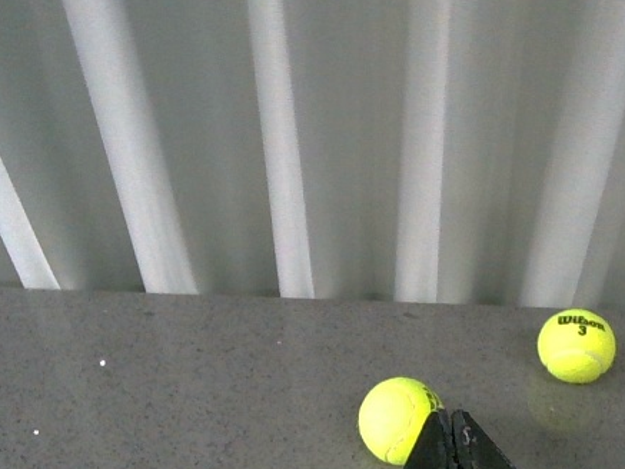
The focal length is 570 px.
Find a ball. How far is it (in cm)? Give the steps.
Location: (575, 339)
Edge pixels: (538, 346), (615, 346)
Size in pixels = 615 - 538 = 77 px
Physical size ≈ 6.8 cm
Distance = focal length · physical size / size in pixels = 570 · 6.8 / 77 = 50.3 cm
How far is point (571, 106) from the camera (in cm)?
52.3
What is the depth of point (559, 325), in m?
0.525
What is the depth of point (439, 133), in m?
0.529
